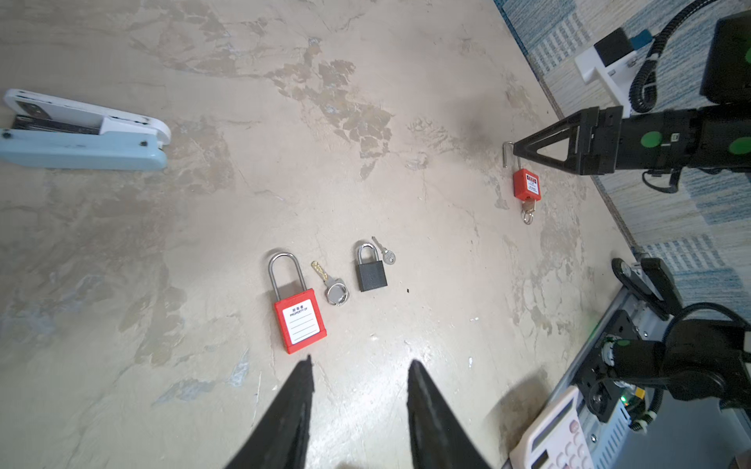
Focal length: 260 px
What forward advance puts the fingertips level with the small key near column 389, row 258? Looks like 8.3 inches.
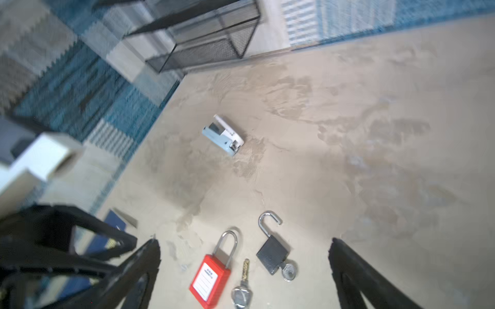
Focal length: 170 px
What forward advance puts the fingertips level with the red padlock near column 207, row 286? Looks like 2.6 inches.
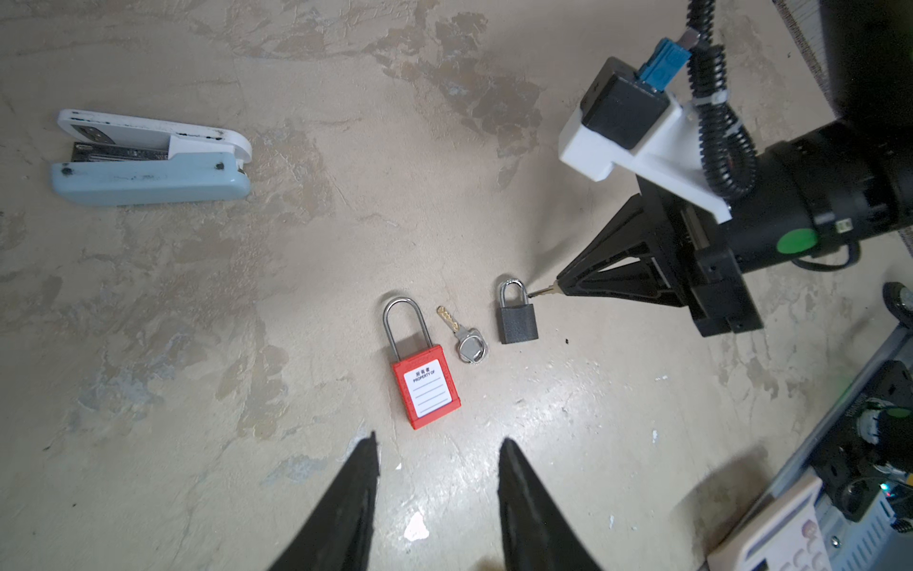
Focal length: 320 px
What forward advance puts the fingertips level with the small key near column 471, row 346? Looks like 5.8 inches.
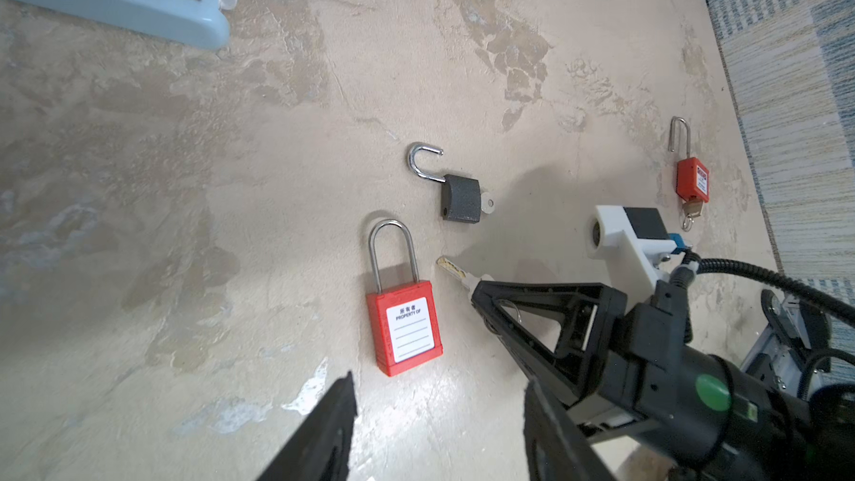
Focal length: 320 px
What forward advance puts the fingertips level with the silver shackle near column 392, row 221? Looks like 5.3 inches.
